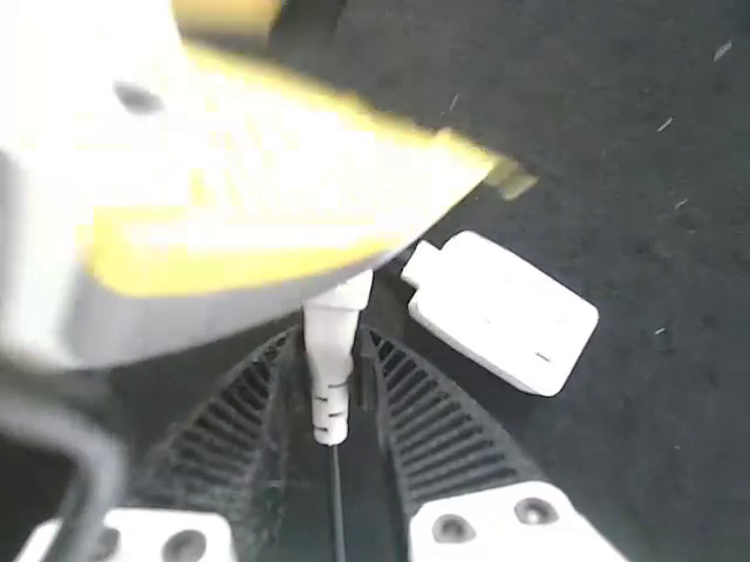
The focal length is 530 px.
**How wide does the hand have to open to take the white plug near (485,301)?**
3.2 centimetres

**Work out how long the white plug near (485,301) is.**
5.5 centimetres

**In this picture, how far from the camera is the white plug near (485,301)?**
15.1 centimetres

